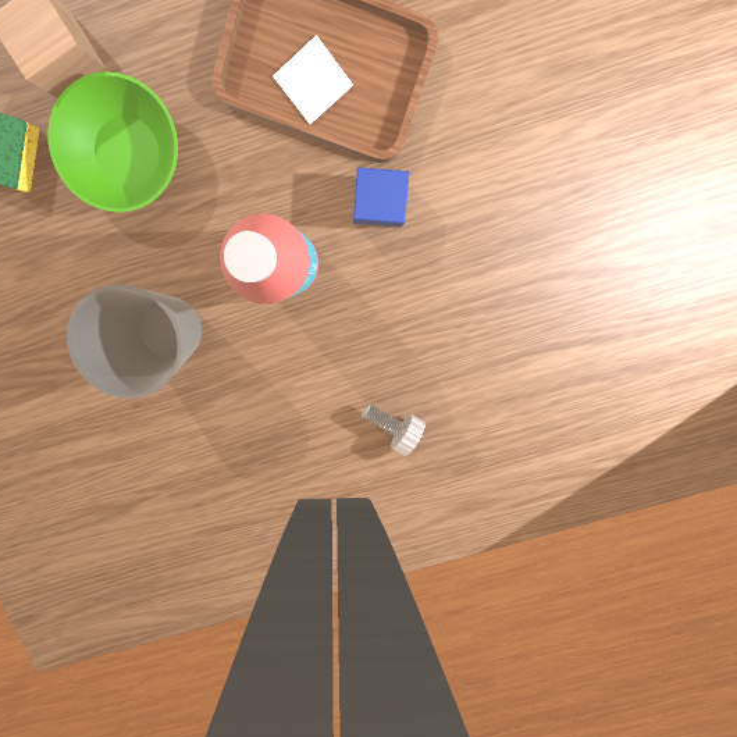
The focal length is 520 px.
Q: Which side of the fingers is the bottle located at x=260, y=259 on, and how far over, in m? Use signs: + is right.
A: -0.043
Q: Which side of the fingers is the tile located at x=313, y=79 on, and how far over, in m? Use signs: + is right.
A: -0.014
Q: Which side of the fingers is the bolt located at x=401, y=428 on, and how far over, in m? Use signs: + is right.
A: 0.064
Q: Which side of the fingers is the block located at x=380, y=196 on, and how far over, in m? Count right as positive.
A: 0.041
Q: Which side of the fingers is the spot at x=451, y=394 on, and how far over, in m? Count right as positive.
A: 0.116
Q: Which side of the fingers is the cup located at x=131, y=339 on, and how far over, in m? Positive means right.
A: -0.188
